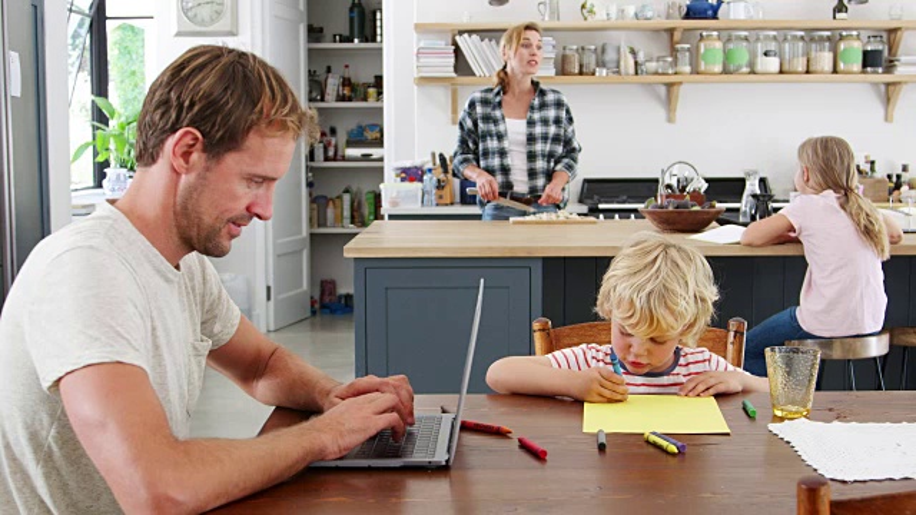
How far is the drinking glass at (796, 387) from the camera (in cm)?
171.6
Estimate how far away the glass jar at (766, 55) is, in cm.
627.3
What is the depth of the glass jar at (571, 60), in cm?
629.7
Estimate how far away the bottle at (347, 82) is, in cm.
812.5
